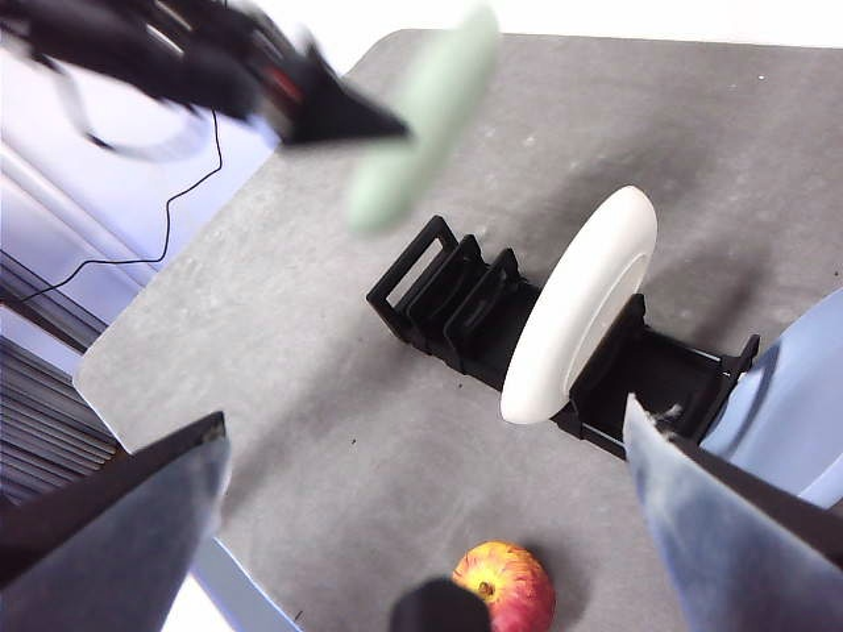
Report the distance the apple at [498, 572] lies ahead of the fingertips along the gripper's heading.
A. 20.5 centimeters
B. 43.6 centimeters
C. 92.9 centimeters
A
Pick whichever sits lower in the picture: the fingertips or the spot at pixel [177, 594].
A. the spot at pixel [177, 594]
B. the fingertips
A
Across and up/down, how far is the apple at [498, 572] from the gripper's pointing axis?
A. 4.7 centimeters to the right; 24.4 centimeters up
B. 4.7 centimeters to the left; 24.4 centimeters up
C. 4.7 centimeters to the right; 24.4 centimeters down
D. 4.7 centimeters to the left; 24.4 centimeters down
C
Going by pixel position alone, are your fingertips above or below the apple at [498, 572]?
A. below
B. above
B
